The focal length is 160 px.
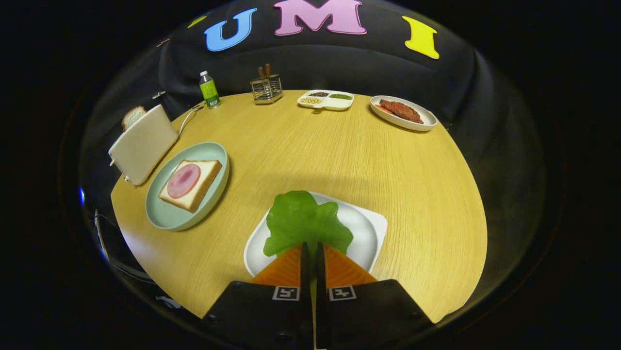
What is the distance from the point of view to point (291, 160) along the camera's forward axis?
0.915 ft

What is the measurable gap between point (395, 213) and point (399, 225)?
0.072 feet

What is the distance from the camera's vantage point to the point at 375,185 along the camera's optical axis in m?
0.239

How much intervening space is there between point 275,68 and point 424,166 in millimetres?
691

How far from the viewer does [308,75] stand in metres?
0.515

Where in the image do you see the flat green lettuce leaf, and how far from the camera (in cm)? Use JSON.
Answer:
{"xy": [302, 221], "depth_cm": 16.8}

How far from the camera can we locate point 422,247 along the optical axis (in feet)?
0.550

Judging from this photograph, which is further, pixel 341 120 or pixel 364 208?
pixel 341 120

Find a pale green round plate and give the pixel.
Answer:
(167, 218)

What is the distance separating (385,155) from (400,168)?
4.3 centimetres

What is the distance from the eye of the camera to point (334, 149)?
0.294 meters

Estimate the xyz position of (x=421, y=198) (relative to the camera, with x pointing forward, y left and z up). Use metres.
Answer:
(0.220, -0.175, -0.032)

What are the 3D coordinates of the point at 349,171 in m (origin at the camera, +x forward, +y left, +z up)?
(0.259, -0.057, 0.018)

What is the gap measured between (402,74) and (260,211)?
2.342 ft

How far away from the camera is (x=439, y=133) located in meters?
0.347

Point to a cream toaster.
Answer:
(143, 145)

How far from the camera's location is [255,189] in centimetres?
24.1

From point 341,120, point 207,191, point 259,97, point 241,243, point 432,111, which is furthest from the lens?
point 432,111

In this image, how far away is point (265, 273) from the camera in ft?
0.288

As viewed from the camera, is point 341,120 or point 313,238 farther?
point 341,120
